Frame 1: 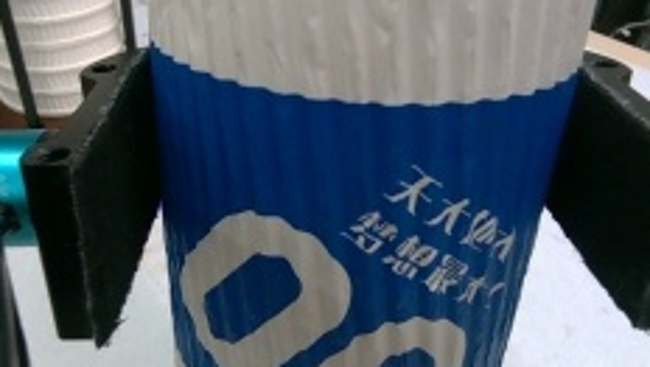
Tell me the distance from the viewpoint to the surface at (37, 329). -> About 238 millimeters
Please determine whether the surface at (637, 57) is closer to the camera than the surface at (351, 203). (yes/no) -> No
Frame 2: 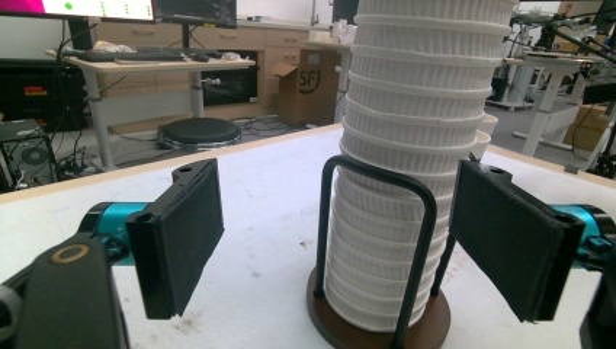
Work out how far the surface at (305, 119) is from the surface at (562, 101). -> About 2642 millimeters
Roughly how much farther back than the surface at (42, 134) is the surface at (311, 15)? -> About 1988 millimeters
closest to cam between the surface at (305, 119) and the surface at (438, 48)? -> The surface at (438, 48)
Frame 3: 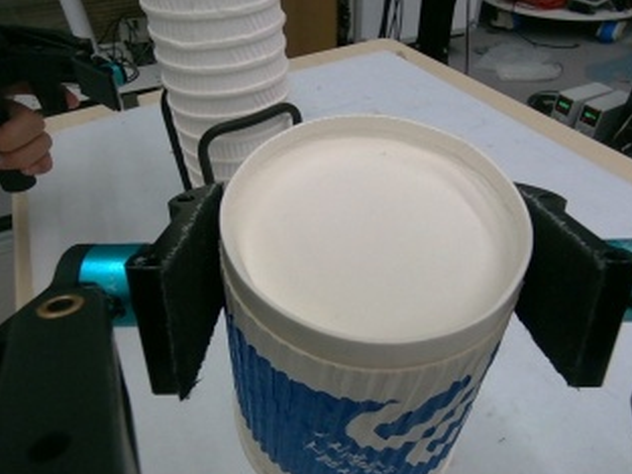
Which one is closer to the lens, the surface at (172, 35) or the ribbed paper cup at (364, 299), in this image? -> The ribbed paper cup at (364, 299)
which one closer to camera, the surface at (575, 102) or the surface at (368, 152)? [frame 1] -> The surface at (368, 152)
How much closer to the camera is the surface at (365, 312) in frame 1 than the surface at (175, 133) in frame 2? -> 1127 millimeters
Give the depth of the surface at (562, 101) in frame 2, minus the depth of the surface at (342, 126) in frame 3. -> 3060 millimeters
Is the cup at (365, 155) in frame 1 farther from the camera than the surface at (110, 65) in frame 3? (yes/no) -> No
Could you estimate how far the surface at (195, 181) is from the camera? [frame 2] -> About 82 millimeters
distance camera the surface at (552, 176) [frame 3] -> About 415 millimeters
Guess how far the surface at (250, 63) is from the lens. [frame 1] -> About 68 millimeters
